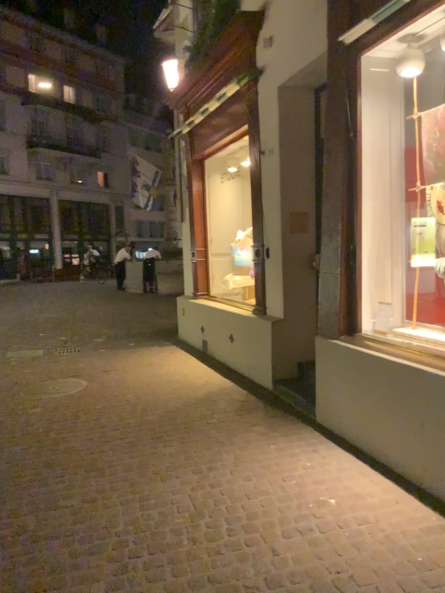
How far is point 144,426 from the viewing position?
4260 millimetres

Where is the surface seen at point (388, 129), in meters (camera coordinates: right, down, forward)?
(1.20, -1.21, 3.72)

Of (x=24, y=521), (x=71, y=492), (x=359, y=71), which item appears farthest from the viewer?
(x=359, y=71)

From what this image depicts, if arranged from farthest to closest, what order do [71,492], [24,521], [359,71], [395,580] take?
[359,71] > [71,492] > [24,521] > [395,580]

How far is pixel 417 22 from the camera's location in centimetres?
299

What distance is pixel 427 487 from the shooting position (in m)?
2.93

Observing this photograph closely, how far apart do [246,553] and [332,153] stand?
2778 millimetres

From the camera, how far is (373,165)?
376 cm

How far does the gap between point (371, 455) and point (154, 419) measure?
1860 millimetres

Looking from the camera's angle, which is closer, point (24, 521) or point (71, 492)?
point (24, 521)

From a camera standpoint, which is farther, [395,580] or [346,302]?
[346,302]

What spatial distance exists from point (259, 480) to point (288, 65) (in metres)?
3.47

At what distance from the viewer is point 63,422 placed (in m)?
4.47

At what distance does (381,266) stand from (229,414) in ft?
5.87

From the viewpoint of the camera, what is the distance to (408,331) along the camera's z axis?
3575 millimetres

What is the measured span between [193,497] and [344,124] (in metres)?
2.75

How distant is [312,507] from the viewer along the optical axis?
2829 millimetres

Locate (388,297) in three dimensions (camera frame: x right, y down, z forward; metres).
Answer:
(1.21, 0.01, 3.77)

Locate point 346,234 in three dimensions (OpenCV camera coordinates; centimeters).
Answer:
(93, -46, 384)

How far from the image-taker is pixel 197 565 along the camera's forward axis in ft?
7.88

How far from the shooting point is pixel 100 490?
320cm

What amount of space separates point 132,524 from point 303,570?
97 cm

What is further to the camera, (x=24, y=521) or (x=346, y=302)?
(x=346, y=302)
